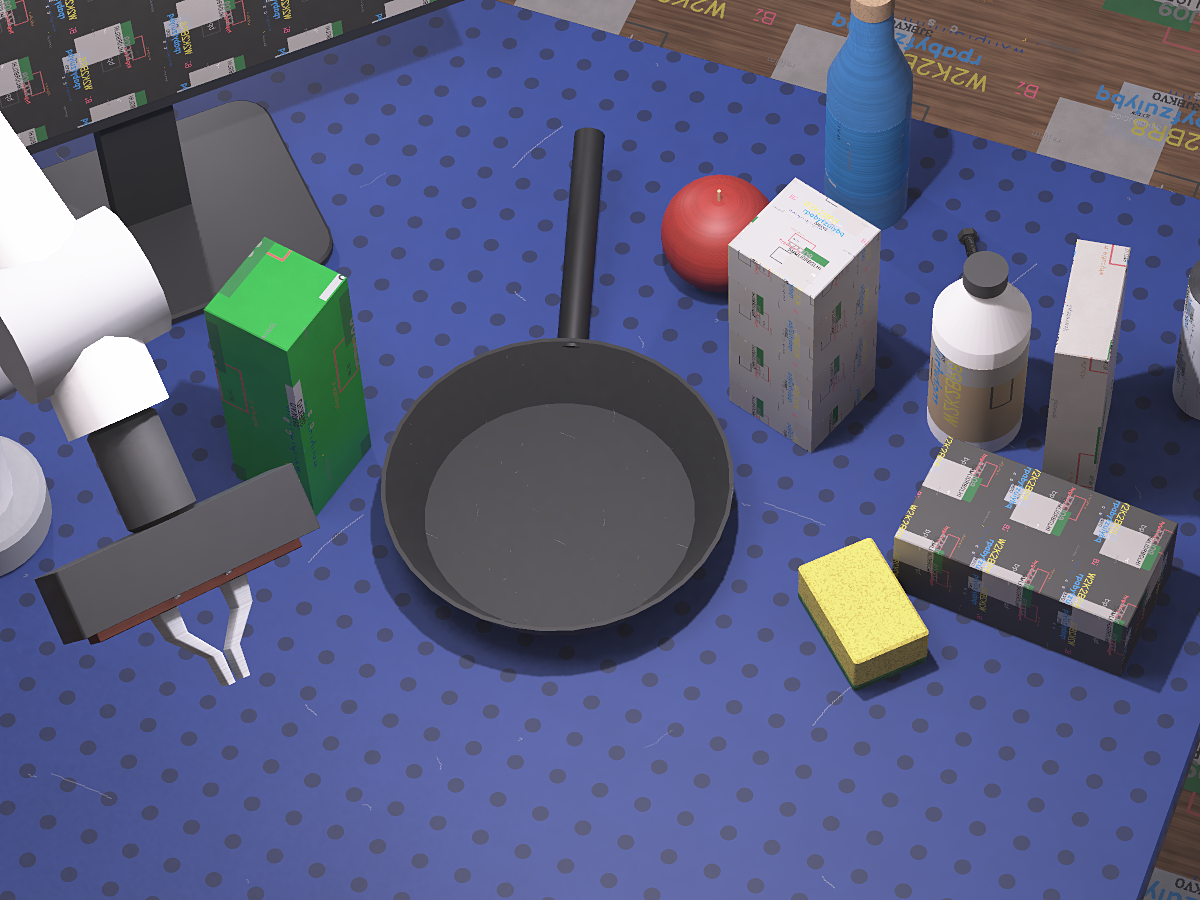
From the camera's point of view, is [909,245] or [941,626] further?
[909,245]

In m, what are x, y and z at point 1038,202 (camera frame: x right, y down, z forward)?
(0.317, -0.179, 2.821)

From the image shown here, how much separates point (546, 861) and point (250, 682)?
0.244 metres

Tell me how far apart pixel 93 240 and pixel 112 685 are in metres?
0.534

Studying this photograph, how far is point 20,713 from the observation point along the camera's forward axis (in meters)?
2.606

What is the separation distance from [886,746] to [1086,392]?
267mm

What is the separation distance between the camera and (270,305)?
100.17 inches

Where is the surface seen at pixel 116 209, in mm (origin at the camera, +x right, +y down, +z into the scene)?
(-348, -173, 2803)

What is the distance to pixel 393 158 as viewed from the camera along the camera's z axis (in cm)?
286.4

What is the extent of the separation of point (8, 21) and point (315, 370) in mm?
310

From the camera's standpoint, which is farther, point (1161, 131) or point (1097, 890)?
point (1161, 131)

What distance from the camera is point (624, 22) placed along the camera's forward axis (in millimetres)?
3764

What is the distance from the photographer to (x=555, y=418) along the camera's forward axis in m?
2.722

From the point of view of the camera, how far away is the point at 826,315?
258.8 cm

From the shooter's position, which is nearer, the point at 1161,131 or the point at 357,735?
the point at 357,735

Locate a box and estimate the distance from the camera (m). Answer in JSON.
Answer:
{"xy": [289, 370], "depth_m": 2.542}

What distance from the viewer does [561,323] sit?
272.0 cm

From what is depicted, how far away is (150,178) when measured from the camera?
9.160 ft
